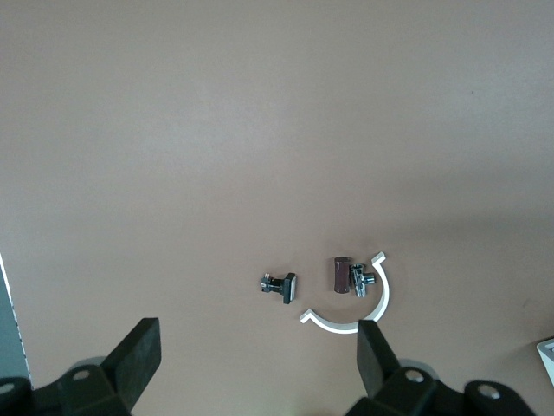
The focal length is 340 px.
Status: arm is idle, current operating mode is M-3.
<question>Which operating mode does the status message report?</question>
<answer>The reported operating mode is M-3.</answer>
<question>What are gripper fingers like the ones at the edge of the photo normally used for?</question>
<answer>They are normally used for grasping and holding objects.</answer>
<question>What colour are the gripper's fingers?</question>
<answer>Black or very dark grey</answer>
<question>Please compare the surface at (144,361) and the surface at (192,231) and say which is nearer to the camera.</question>
<answer>That's the surface at (144,361).</answer>
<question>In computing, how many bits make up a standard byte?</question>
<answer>A standard byte is made up of eight bits.</answer>
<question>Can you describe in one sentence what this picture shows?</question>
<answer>A robot's or gripper's dark fingers reach in from the bottom edge over a plain greyish-beige surface holding a curved white piece and a few small dark parts.</answer>
